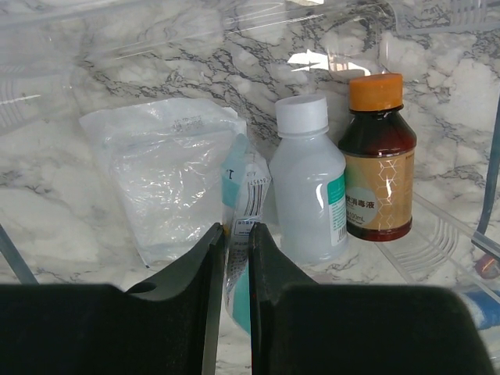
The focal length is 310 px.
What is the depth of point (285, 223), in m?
0.191
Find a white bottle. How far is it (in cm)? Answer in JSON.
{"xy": [308, 164], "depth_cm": 16.9}
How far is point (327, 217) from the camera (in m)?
0.180
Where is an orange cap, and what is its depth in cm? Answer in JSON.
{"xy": [373, 93], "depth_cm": 16.5}
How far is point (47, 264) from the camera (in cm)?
21.9
